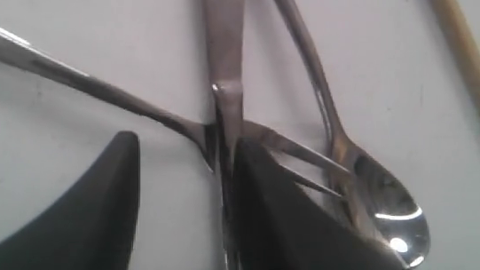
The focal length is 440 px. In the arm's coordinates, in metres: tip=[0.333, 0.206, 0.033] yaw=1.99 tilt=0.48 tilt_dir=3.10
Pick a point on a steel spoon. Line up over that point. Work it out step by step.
Steel spoon: pixel (382, 210)
Spot straight below the gripper: (173, 175)
Error right in the image ≈ 0.074 m
Error up in the image ≈ -0.012 m
Image right, in the arm's axes = (cos(yaw), sin(yaw)) = (cos(1.99), sin(1.99)) = (-0.407, 0.913)
Image up, in the arm's axes = (-sin(yaw), cos(yaw)) = (-0.913, -0.407)
Move = error right * image right + error up * image up = 0.074 * (-0.407, 0.913) + (-0.012) * (-0.913, -0.407) = (-0.019, 0.072) m
New position = tip + move = (0.333, 0.206) + (-0.019, 0.072) = (0.314, 0.278) m
Distance to move = sqrt((-0.019)^2 + 0.072^2) = 0.074 m
Already lined up (within 0.02 m)? 0.074 >= 0.02, so no
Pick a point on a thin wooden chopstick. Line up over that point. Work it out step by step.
Thin wooden chopstick: pixel (451, 17)
Spot straight below the gripper: (173, 175)
Error right in the image ≈ 0.113 m
Error up in the image ≈ 0.060 m
Image right, in the arm's axes = (cos(yaw), sin(yaw)) = (cos(1.99), sin(1.99)) = (-0.407, 0.913)
Image up, in the arm's axes = (-sin(yaw), cos(yaw)) = (-0.913, -0.407)
Move = error right * image right + error up * image up = 0.113 * (-0.407, 0.913) + 0.060 * (-0.913, -0.407) = (-0.101, 0.079) m
New position = tip + move = (0.333, 0.206) + (-0.101, 0.079) = (0.232, 0.285) m
Distance to move = sqrt((-0.101)^2 + 0.079^2) = 0.128 m
Already lined up (within 0.02 m)? 0.128 >= 0.02, so no
